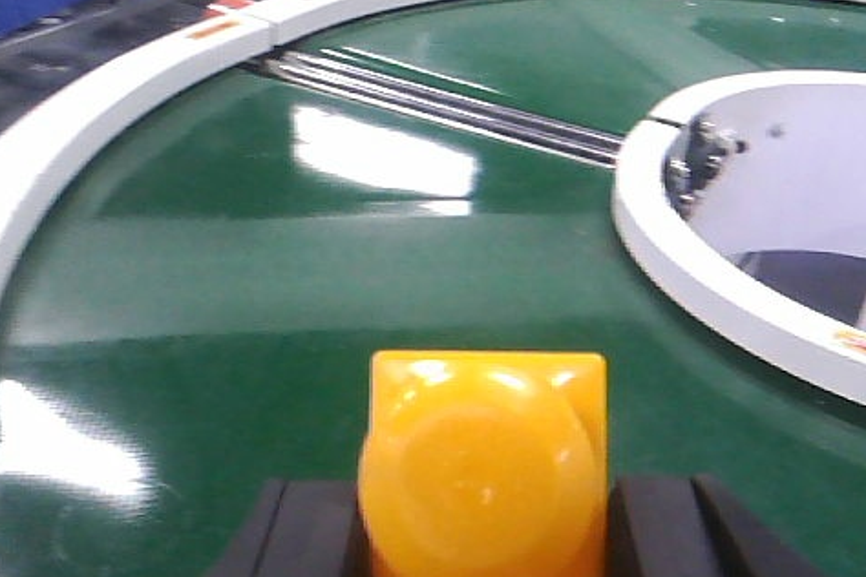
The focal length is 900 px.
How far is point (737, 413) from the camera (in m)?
0.619
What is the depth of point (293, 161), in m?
0.892
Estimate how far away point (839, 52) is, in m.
1.327
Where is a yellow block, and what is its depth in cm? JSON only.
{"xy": [485, 444], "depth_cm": 10.8}
